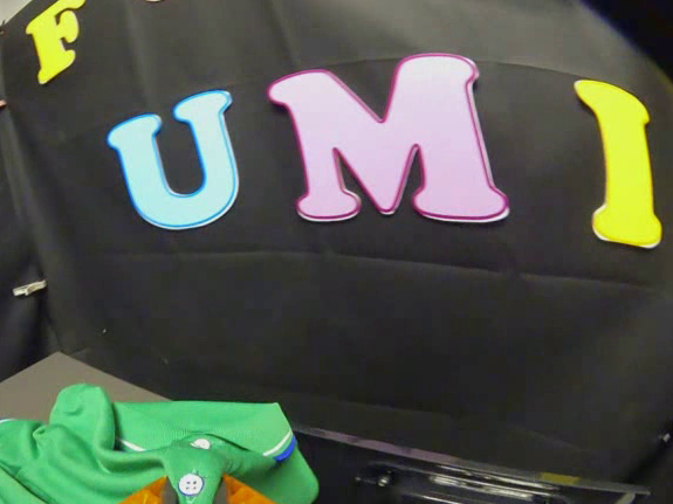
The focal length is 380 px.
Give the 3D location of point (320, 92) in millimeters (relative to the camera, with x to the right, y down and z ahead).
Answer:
(-3, -320, 628)

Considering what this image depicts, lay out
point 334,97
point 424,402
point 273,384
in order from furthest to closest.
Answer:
point 273,384
point 424,402
point 334,97

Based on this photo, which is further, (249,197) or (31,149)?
(31,149)

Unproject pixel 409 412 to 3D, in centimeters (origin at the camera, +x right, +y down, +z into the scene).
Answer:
(17.6, 36.6, 74.1)

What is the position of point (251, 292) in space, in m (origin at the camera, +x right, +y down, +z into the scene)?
(-0.179, 0.098, 0.789)

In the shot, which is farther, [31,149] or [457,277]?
[31,149]

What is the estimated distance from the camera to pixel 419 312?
68.8 centimetres

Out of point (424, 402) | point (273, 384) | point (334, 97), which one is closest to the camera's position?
point (334, 97)

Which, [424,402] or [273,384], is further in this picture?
[273,384]

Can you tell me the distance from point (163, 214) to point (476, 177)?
2.135 feet

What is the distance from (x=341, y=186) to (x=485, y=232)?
0.856ft

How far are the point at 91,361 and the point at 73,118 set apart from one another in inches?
34.50

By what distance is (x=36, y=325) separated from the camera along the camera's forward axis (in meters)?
0.913

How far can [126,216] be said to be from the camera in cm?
83.0

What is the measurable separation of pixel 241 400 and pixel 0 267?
867 millimetres

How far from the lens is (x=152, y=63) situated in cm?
68.3

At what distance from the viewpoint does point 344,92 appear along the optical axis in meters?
0.617

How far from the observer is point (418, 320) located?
2.267ft

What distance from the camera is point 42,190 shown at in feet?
2.915

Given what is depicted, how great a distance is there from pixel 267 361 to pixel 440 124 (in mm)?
668

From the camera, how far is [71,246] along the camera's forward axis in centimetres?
92.2

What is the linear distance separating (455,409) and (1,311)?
1268mm

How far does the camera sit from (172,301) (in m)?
0.865
